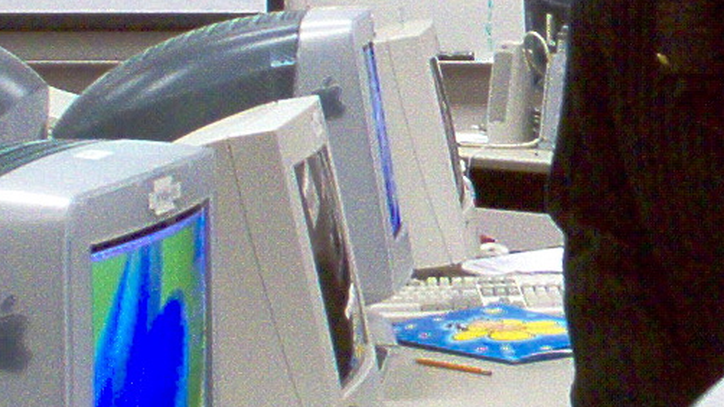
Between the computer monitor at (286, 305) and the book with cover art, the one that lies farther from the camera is the book with cover art.
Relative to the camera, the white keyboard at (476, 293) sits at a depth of 3.5 m.
